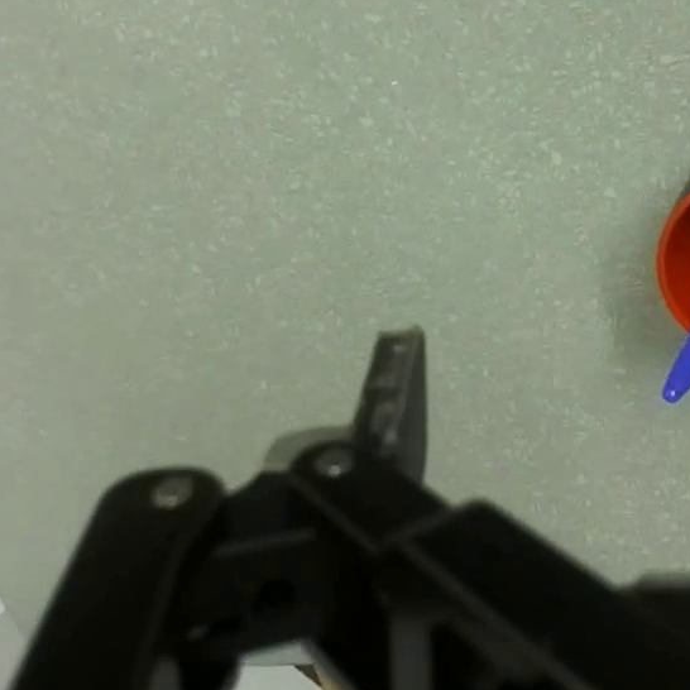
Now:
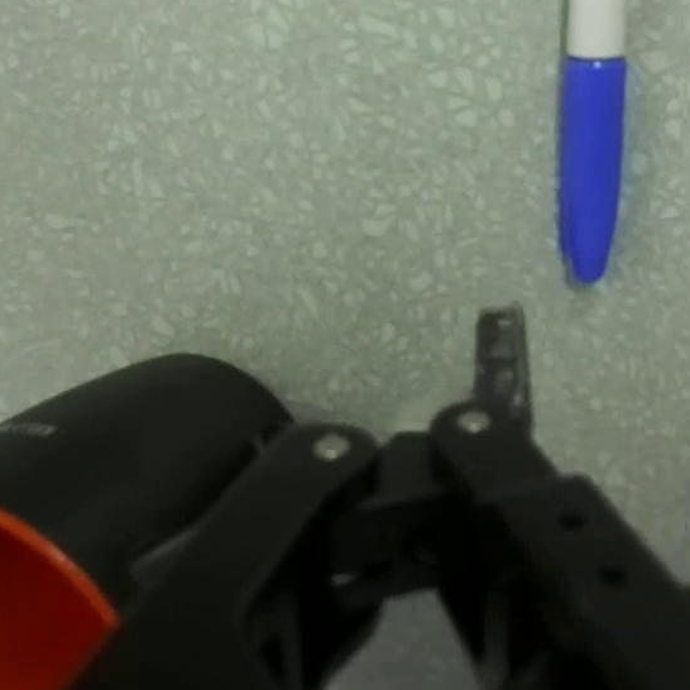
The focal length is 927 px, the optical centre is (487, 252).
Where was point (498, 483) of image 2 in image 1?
on the gripper
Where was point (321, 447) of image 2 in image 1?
on the gripper
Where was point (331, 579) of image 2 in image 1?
on the gripper
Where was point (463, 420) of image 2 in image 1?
on the gripper
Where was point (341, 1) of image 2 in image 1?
out of view
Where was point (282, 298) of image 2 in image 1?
out of view
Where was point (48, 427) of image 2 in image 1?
out of view
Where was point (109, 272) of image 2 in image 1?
out of view
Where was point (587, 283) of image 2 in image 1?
moved
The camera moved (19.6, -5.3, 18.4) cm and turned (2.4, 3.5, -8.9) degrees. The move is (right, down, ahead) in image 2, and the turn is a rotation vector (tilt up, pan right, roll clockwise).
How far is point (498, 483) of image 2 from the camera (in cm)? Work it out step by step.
Same point in image 1: it moves with the camera, so can't triangulate
Depth by eye ≈ 10.7 cm
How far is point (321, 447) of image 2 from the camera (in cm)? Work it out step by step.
Same point in image 1: it moves with the camera, so can't triangulate
Depth by eye ≈ 11.5 cm
